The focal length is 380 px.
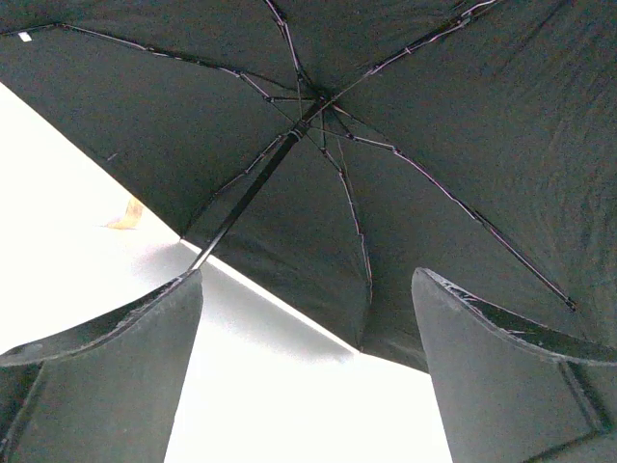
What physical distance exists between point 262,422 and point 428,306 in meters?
0.426

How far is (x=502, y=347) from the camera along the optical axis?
7.9 cm

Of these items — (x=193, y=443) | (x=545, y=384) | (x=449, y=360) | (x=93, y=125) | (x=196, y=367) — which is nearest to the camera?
(x=545, y=384)

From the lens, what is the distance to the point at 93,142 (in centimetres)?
63.7

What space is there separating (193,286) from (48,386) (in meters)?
0.076

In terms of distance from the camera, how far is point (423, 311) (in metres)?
0.136

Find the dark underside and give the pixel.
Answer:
[415,107]

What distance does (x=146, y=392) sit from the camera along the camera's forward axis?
9.9 centimetres

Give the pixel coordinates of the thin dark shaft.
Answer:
(246, 198)

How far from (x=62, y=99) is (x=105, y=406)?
2.131 feet

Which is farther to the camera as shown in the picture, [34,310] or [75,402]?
[34,310]

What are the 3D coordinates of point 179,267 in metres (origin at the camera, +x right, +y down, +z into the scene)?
(-0.243, 0.061, 0.692)

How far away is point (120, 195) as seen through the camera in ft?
2.336

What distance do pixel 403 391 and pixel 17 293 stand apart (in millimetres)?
612

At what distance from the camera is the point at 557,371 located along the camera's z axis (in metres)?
0.062

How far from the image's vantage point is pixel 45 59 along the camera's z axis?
1.763 ft

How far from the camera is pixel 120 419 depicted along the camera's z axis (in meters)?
0.086

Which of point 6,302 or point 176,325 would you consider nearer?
point 176,325

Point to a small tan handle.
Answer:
[127,215]

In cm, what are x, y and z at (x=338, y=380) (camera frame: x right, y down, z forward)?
(4.5, 24.1, 62.0)
